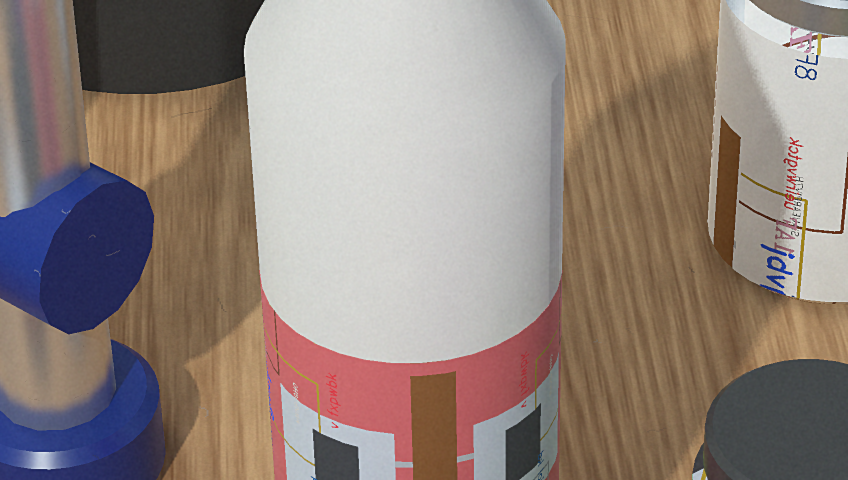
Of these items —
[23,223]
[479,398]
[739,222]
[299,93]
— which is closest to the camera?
[299,93]

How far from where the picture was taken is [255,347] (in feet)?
3.308

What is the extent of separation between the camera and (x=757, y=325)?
1.013 m

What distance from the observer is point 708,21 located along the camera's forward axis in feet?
3.835

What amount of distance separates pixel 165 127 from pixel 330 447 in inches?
13.71

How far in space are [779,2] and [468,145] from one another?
10.19 inches

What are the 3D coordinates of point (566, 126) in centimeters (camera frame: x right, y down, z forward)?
(5.8, -4.6, 111.2)

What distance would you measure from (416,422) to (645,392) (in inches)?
8.75

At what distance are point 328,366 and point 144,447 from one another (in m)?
0.176

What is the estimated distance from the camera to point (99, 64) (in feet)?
3.698

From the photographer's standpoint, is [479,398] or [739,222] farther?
[739,222]

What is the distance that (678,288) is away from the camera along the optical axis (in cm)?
103.0

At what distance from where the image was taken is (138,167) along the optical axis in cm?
109.6

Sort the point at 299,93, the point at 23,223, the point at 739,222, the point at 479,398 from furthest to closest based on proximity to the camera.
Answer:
1. the point at 739,222
2. the point at 23,223
3. the point at 479,398
4. the point at 299,93

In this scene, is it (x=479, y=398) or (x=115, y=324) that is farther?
(x=115, y=324)

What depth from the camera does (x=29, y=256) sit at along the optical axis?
861 mm

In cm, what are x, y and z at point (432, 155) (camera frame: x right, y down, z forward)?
(0.2, -2.2, 72.0)

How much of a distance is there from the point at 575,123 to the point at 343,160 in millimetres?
399

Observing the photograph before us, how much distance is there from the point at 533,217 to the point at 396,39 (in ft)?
0.238

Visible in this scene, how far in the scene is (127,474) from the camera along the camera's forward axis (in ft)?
3.052

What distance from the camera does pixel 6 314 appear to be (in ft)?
2.935

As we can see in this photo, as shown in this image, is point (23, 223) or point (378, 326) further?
point (23, 223)

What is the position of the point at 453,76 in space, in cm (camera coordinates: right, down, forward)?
(0.8, -4.3, 71.5)
